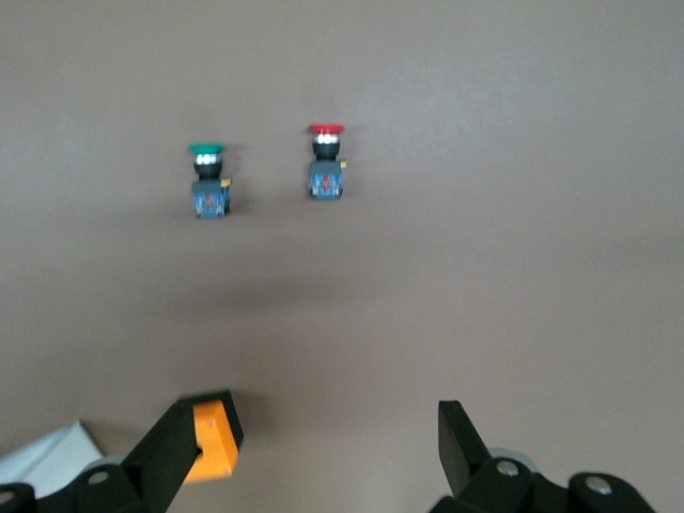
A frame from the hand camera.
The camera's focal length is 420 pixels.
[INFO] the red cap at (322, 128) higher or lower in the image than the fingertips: higher
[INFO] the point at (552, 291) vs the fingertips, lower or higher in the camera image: higher
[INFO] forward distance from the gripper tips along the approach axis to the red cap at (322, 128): 297 millimetres
